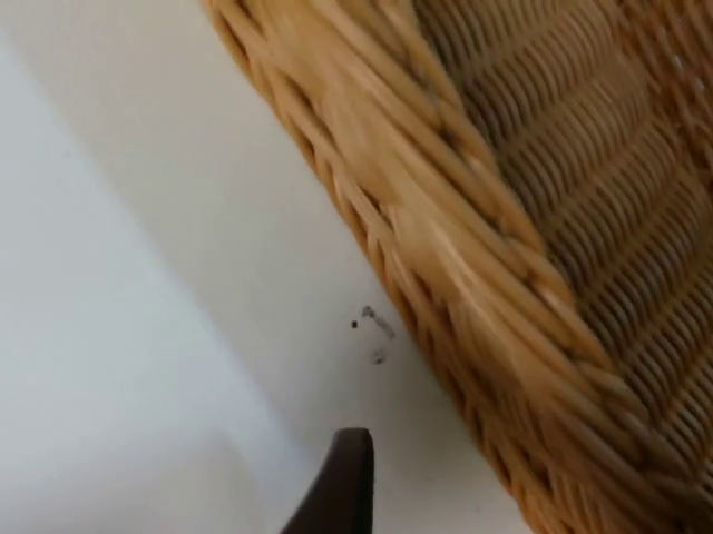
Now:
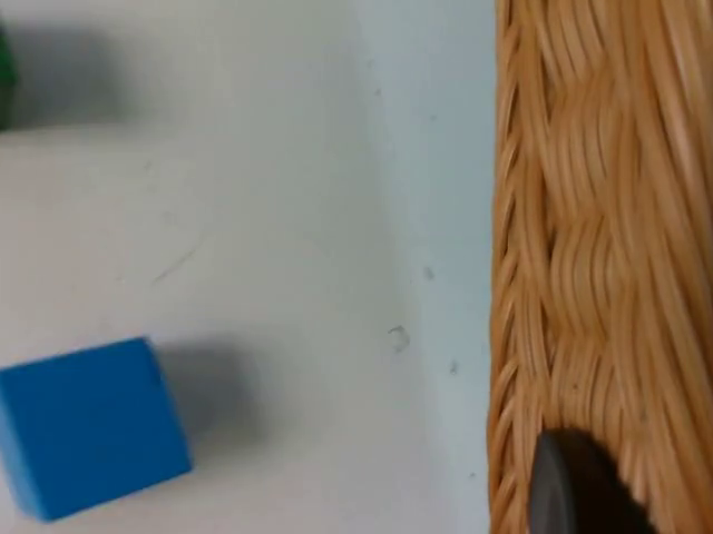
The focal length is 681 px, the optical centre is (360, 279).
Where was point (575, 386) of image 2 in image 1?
moved
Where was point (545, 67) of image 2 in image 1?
moved
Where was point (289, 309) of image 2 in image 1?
[160, 324]
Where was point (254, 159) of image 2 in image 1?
out of view
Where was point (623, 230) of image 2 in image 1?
moved
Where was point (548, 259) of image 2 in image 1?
moved
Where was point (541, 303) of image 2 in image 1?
moved
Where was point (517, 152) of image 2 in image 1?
moved
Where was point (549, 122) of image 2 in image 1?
moved
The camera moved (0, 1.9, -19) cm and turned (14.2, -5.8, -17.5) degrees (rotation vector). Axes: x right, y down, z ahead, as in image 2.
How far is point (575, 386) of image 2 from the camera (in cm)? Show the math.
In image 1: it moved, so can't triangulate
Depth ≈ 10.9 cm
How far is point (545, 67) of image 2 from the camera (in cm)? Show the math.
In image 1: it moved, so can't triangulate
Depth ≈ 11.8 cm
